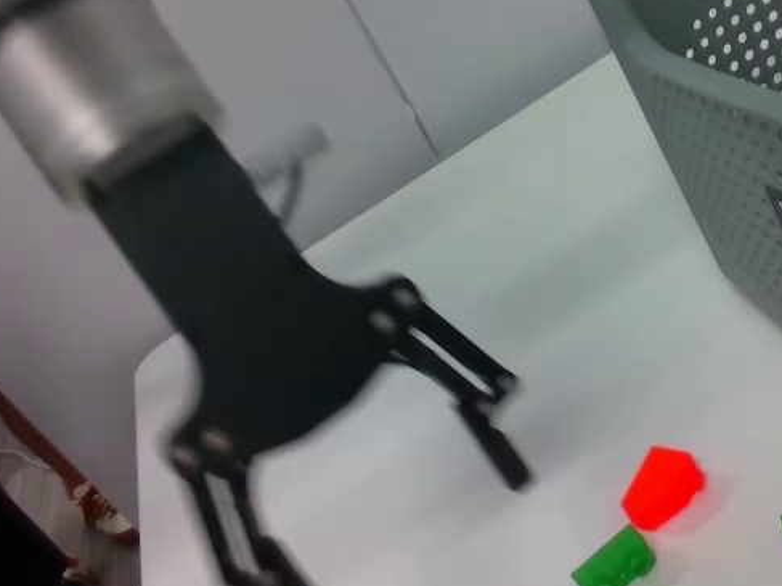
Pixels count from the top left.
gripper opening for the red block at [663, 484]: 25 mm.
